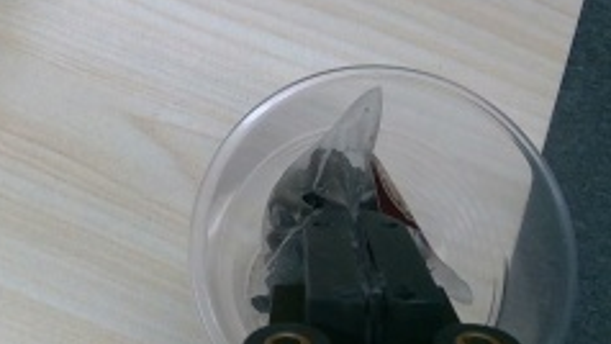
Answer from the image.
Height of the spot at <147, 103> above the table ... 0 cm
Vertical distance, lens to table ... 19 cm
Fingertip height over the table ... 8 cm
